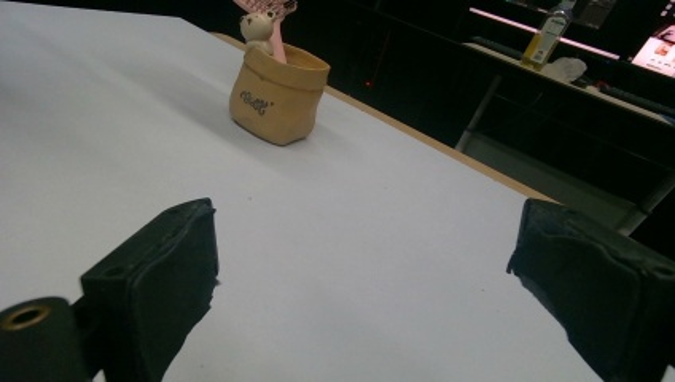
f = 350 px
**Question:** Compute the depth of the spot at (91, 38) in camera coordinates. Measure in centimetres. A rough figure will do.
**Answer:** It's 41 centimetres away.

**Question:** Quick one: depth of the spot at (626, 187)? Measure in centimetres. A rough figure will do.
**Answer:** Close to 141 centimetres.

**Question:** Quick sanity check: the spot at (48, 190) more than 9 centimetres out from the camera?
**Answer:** Yes

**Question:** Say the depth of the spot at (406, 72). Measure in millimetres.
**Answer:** Its depth is about 1745 millimetres.

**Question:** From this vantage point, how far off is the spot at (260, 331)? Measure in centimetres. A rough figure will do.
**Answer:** Roughly 17 centimetres from the viewpoint.

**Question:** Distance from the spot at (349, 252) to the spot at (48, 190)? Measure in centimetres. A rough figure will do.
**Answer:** About 18 centimetres.

